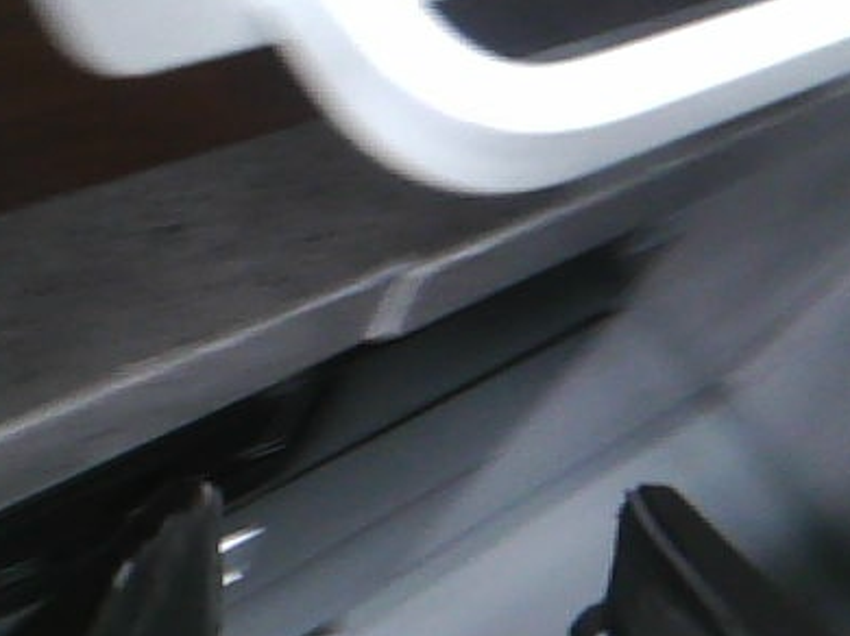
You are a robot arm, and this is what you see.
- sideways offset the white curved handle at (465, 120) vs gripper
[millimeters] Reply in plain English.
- From here, 4 millimeters right.
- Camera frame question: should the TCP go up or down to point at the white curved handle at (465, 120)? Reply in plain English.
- It has to go up to point at the white curved handle at (465, 120).
